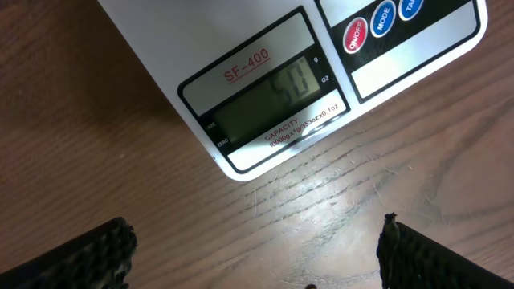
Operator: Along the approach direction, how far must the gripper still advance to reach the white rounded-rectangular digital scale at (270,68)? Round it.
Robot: 6 centimetres
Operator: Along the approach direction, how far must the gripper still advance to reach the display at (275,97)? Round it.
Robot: 5 centimetres
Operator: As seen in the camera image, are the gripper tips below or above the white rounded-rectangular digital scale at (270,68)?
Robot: Below
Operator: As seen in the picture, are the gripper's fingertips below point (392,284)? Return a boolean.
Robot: False
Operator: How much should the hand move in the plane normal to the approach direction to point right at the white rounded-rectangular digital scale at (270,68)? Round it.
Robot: 1 centimetre right; 5 centimetres up
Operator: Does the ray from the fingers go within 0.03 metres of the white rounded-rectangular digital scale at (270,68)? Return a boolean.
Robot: False
